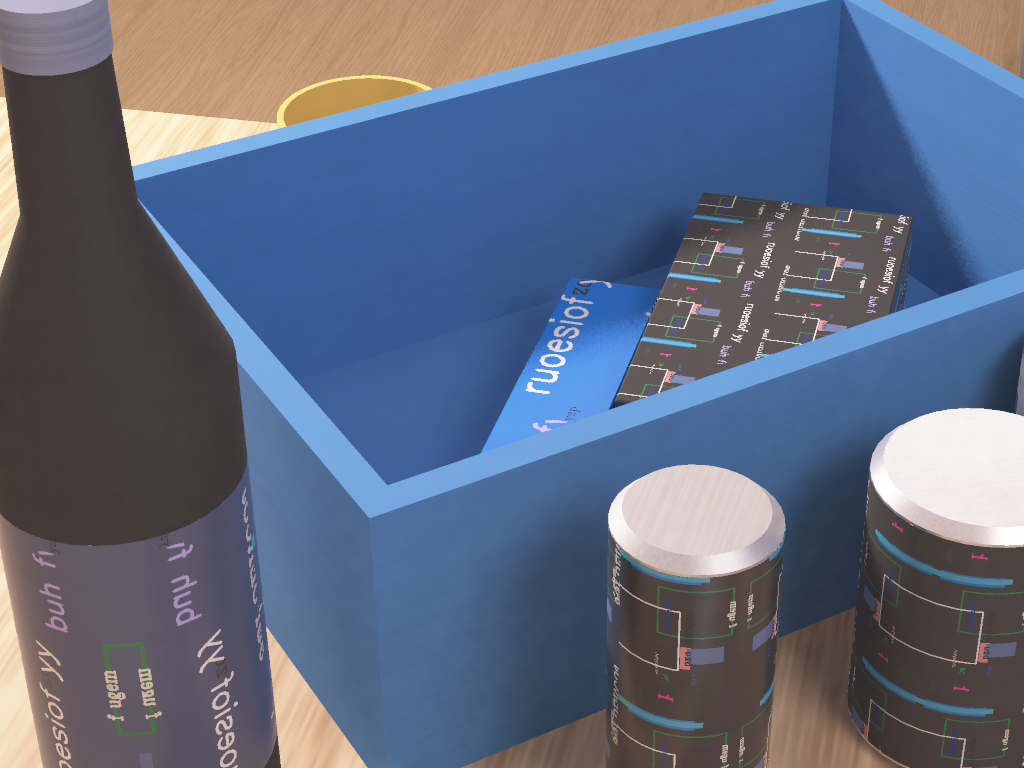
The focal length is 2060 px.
Q: Given 40cm, is pixel 824,197 nearer the camera than that? Return a boolean.
A: false
Q: Looking at this photo, what's the depth of pixel 235,476 (centimeters)?
A: 60.2
Q: Please verify whether the lens is less than 100cm from pixel 650,594. Return a boolean.
A: true
Q: Is pixel 730,256 further away from the camera than pixel 94,727? Return a boolean.
A: true
Q: How far into the scene is pixel 653,269, counting from the camera (centimeters)?
A: 99.1
Q: How far into the scene is pixel 442,249, counting from the camera (centimeters)?
A: 92.1
Q: I'm wondering how far pixel 653,269 is from pixel 442,249. Answer in centimeters.
A: 12.1
